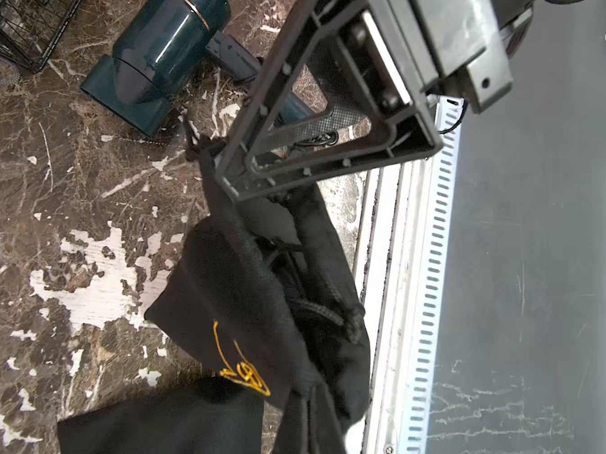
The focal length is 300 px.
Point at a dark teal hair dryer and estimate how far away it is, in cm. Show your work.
Pixel: (159, 44)
Opposite edges: (132, 126), (228, 2)
Span in pixels = sqrt((228 - 132)**2 + (126 - 2)**2) = 157 px
Actual span ~ 15.7 cm
Distance = focal length * actual span / span in pixels = 300 * 15.7 / 157 = 30.0 cm
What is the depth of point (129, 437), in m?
0.253
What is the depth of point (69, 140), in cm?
30.9
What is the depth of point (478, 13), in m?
0.089
